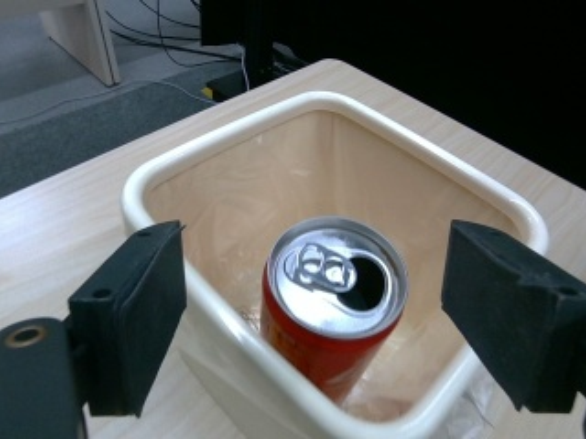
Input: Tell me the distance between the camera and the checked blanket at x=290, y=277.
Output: I don't see any checked blanket in this image.
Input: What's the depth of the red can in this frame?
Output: 0.145 metres.
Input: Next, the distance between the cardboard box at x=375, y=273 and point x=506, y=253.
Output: No cardboard box in view, so I can't say.
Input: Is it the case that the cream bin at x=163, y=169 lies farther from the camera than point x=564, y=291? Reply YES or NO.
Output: YES.
